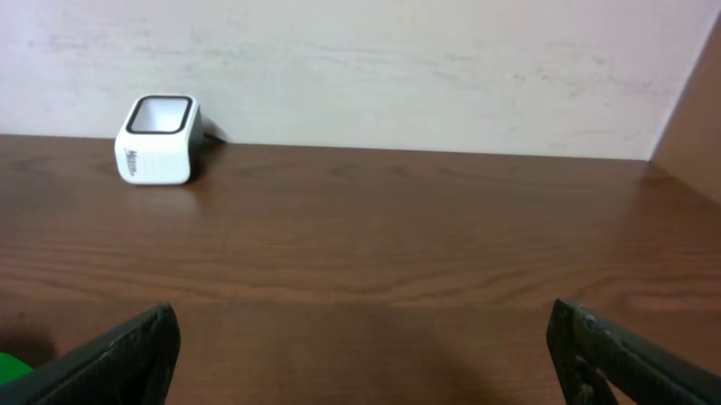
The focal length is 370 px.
How far is the spot at (633, 173) from where the picture was taken? Measure in mm. Return JSON.
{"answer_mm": 592}

what's the real distance the spot at (68, 113) to the spot at (96, 345)
Measure in mm. Return JSON.
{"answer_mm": 664}

How far into the scene is the spot at (68, 113), counting from the camera? Measure in mm. Return JSON.
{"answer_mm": 572}

how far away is the spot at (528, 160) from the camera in this shot
Measure in mm. Return JSON.
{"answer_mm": 615}

The spot at (646, 90) is it farther from camera than the spot at (42, 261)? Return JSON.
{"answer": true}

What is the depth value of the spot at (96, 345)? Measure in mm. Return JSON.
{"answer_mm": 73}

